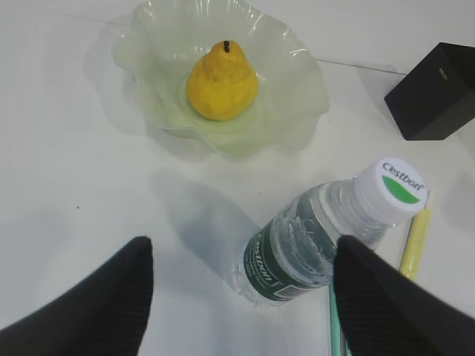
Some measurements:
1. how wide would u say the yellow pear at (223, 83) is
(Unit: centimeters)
about 7.1 cm
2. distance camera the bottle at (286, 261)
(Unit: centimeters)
about 23.9 cm
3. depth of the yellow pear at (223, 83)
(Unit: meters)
about 0.347 m
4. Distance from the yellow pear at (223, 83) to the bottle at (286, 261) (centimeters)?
about 18.3 cm
